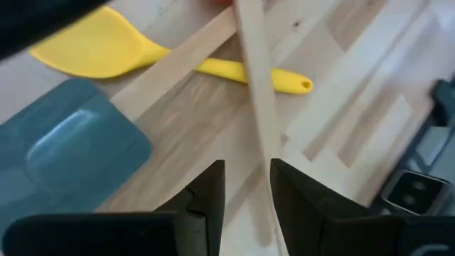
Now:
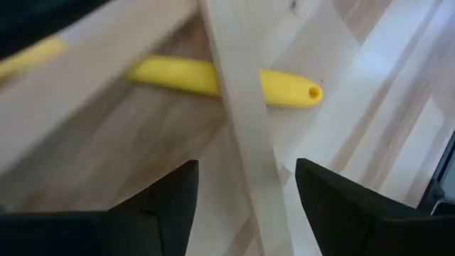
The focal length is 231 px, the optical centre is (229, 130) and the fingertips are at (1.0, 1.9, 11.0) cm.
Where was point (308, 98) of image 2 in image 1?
[302, 88]
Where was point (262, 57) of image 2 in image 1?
[274, 59]
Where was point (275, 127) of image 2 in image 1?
[279, 106]
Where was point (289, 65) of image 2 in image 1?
[292, 64]
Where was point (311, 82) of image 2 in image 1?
[305, 78]
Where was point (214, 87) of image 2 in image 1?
[243, 77]
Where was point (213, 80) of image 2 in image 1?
[243, 73]
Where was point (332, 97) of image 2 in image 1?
[320, 88]
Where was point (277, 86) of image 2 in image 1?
[282, 79]
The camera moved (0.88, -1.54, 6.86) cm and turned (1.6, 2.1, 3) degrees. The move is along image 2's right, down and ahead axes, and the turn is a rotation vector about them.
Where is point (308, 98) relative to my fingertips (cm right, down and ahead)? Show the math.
In image 1: (302, 88)
Lens distortion: small
Corrected for the turn = (302, 88) rotated by (-1.6, -2.1, -3) degrees = (290, 92)
Parallax in x = 290 − 308 = -18 px
Pixels from centre = 290 − 229 = 61 px
Depth = (focal length × move right − pixels from centre × move ahead) / parallax = (231 × 0.88 − 61 × 6.86) / (-18) = (203.28 − 418.46) / (-18) = -215.18 / (-18) = 12.0 cm
Right of the camera = (x − centre x) × depth / focal length = (308 − 229) × 12.0 / 231 = 4.1 cm
Down from the camera = (y − centre y) × depth / focal length = (98 − 130) × 12.0 / 231 = -1.7 cm
Offset = (right, down, depth) − fingertips = (4.1, -1.7, 12.0) − (1.0, 1.9, 11.0) = (3.1, -3.6, 1.0) cm
Is that point where the fingertips would close? no
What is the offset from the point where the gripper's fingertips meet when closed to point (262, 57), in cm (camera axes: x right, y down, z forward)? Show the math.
In image 1: (274, 59)
Lens distortion: small
Corrected for the turn = (274, 59) rotated by (-1.6, -2.1, -3) degrees = (261, 64)
Parallax in y = 64 − 57 = 7 px, too small to triangulate
Depth ≈ 12.5 cm
Right of the camera = (x − centre x) × depth / focal length = (262 − 229) × 12.5 / 231 = 1.8 cm
Down from the camera = (y − centre y) × depth / focal length = (57 − 130) × 12.5 / 231 = -4.0 cm
Offset = (right, down, depth) − fingertips = (1.8, -4.0, 12.5) − (1.0, 1.9, 11.0) = (0.8, -5.9, 1.5) cm
Is that point where the fingertips would close? no
